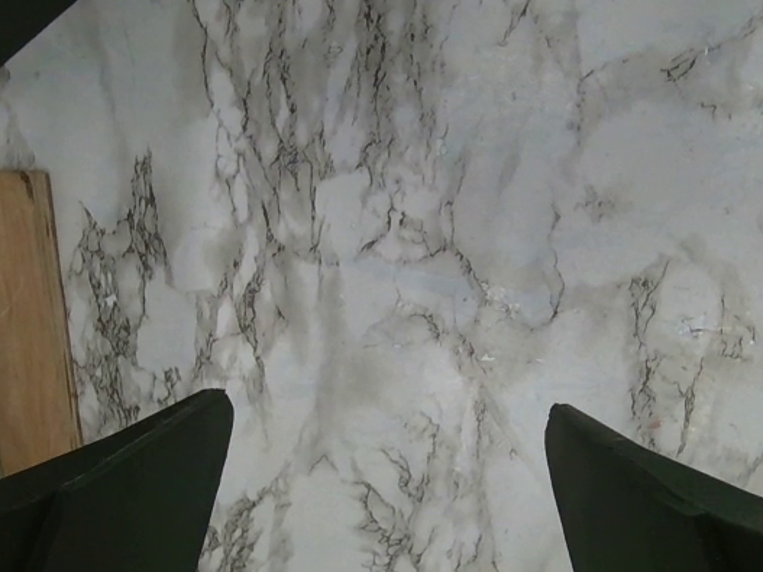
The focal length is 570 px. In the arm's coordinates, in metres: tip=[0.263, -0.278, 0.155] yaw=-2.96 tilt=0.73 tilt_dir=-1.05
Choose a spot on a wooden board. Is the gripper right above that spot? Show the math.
Wooden board: at (0, 348)
Where the gripper would land: (469, 332)
Offset right in the image ≈ -0.295 m
Offset up in the image ≈ -0.020 m
Image right, in the arm's axes = (cos(yaw), sin(yaw)) = (cos(-2.96), sin(-2.96)) = (-0.984, -0.181)
Image up, in the arm's axes = (-sin(yaw), cos(yaw)) = (0.181, -0.984)
Move = offset right * image right + offset up * image up = -0.295 * (-0.984, -0.181) + (-0.020) * (0.181, -0.984) = (0.287, 0.073) m
Goal = tip + move = (0.263, -0.278) + (0.287, 0.073) = (0.550, -0.205) m
Distance to move = sqrt(0.287^2 + 0.073^2) = 0.296 m
Lined up (within 0.02 m)? 0.296 >= 0.02, so no
